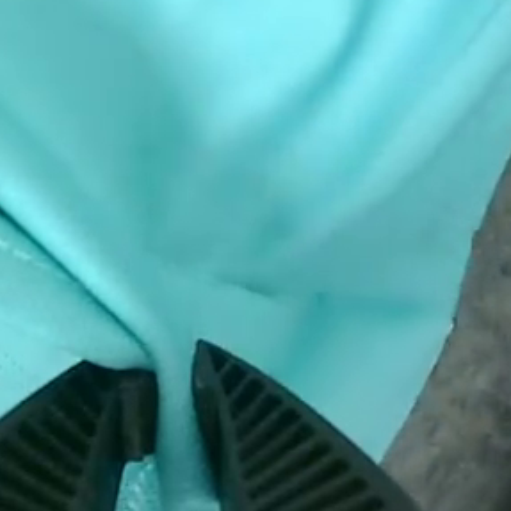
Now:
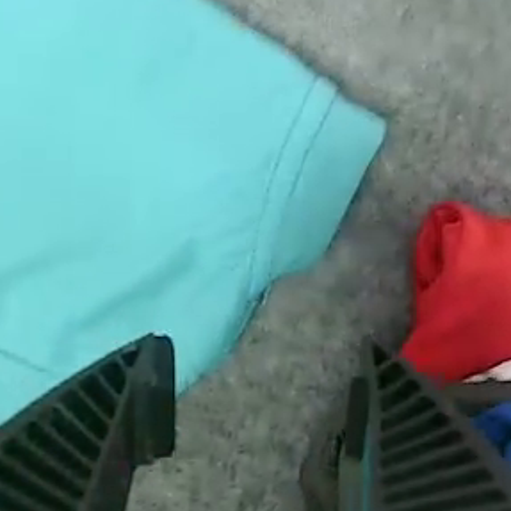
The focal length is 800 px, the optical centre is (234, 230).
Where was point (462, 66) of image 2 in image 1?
out of view
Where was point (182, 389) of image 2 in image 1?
[396, 315]
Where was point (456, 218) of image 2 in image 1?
out of view
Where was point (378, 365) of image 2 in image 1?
on the gripper
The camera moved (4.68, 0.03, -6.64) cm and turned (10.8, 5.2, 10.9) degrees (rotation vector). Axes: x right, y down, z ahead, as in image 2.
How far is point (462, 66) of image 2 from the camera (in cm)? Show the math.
Match in image 1: out of view, so can't triangulate
Depth by eye ≈ 28.7 cm
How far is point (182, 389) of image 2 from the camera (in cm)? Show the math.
Match in image 1: (396, 315)
Lens distortion: small
Corrected for the turn = (396, 315) rotated by (-10.8, -5.2, -10.9) degrees = (354, 443)
Parallax in x = 354 - 182 = 172 px
Pixels from centre = 354 - 234 = 120 px
Depth = (focal length × move right - pixels from centre × move ahead) / parallax = (800 × 4.68 - 120 × (-6.64)) / 172 = (3744 - (-796.8)) / 172 = 4540.8 / 172 = 26.4 cm
